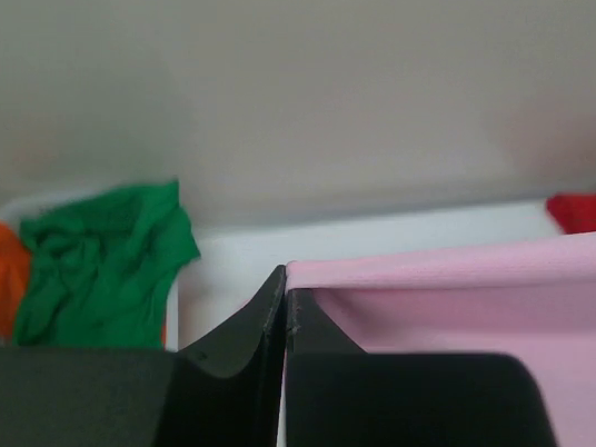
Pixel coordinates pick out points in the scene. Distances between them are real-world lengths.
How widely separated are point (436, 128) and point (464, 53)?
134mm

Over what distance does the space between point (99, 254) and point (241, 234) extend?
234 mm

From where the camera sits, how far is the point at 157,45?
0.536 metres

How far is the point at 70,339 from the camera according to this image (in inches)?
23.18

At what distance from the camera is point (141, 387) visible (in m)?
0.033

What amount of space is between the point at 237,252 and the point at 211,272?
0.057m

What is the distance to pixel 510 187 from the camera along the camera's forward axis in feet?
2.894

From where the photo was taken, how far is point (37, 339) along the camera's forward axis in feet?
1.910

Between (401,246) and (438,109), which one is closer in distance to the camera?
(438,109)

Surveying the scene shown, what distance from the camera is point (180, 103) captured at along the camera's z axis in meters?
0.604

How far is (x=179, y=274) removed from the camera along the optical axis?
1.928 ft

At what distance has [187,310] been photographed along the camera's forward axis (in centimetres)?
67.1

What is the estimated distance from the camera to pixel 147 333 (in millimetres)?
546

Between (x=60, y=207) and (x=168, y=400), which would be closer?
(x=168, y=400)

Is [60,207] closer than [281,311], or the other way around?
[281,311]

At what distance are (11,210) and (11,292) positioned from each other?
0.441ft

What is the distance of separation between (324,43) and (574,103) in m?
0.470

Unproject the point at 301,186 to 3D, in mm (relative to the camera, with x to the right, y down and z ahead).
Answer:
(7, -66, 772)

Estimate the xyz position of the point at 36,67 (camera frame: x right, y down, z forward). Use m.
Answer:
(-0.318, -0.190, 0.530)

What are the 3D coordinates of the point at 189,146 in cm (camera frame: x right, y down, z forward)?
(-16.4, -11.7, 66.3)

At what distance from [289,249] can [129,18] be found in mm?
422

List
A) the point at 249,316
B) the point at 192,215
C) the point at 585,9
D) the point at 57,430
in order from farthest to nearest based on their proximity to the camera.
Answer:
1. the point at 192,215
2. the point at 585,9
3. the point at 249,316
4. the point at 57,430

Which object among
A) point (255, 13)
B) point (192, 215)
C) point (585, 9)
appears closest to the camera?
point (255, 13)
